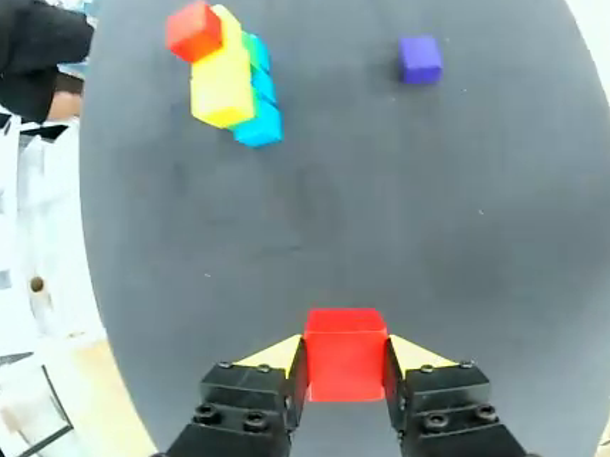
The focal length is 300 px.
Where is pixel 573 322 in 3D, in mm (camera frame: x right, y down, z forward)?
(253, 94, 189)

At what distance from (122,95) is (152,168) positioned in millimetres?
134

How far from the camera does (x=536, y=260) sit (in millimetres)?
202

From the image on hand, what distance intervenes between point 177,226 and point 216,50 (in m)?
0.187

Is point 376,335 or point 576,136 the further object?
point 576,136

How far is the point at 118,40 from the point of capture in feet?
1.089

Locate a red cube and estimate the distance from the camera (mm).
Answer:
[344, 348], 97 mm

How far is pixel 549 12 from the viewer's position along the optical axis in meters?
0.172

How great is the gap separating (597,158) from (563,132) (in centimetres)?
4.8

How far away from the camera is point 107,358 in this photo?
1.380 metres

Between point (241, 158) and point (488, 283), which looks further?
point (241, 158)

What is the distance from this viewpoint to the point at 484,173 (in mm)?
213

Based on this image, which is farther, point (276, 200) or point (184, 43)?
point (276, 200)

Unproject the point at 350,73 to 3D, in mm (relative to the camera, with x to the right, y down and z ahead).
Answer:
(37, -139, 240)

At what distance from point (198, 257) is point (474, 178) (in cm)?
26.9

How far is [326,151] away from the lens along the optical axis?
0.250 m

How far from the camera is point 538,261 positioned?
0.661 feet

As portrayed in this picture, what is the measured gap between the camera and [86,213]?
35.2cm
